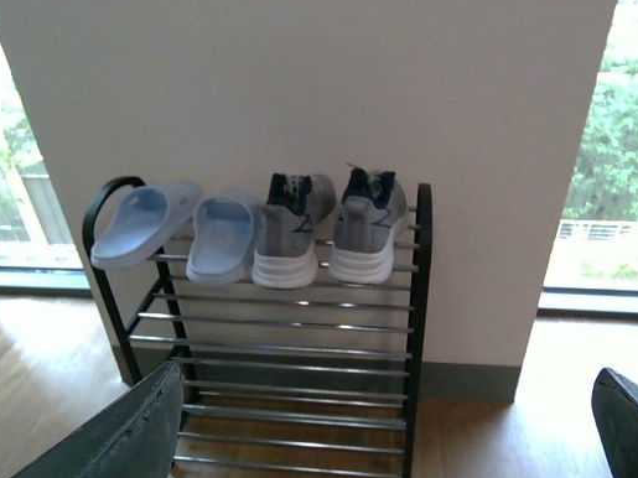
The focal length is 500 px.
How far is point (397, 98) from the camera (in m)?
0.652
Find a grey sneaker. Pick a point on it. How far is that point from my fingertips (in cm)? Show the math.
Where the fingertips would meet: at (387, 380), depth ≈ 10.0 cm
Grey sneaker: at (302, 201), depth ≈ 63.1 cm
Ahead = object depth - fingertip depth = 63.1 - 10.0 = 53.1 cm
Right of the fingertips ≈ -6.6 cm
Down from the fingertips ≈ -11.0 cm
Total distance = sqrt(ahead^2 + right^2 + down^2) = sqrt(53.1^2 + (-6.6)^2 + (-11.0)^2) = 54.6 cm
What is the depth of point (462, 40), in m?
0.612
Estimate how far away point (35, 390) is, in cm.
111.1
